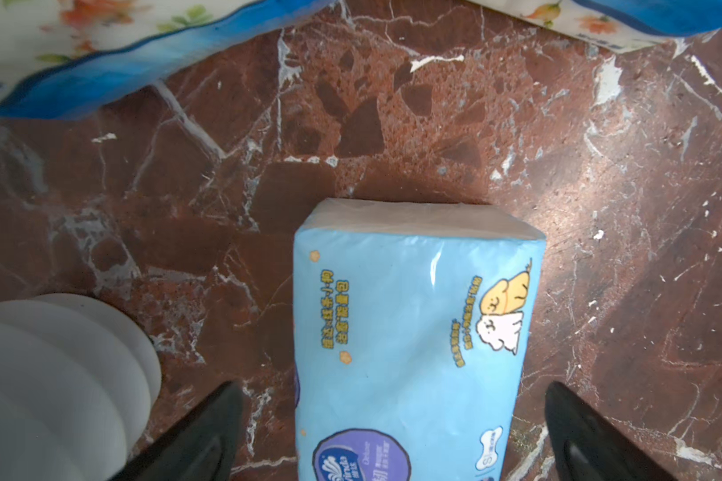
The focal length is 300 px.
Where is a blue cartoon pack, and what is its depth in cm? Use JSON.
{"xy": [418, 279], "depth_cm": 11.0}
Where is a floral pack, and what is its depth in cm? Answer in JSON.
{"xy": [82, 30], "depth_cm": 8.5}
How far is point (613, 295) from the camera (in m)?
0.188
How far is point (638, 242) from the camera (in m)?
0.180
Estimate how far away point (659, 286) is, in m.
0.188
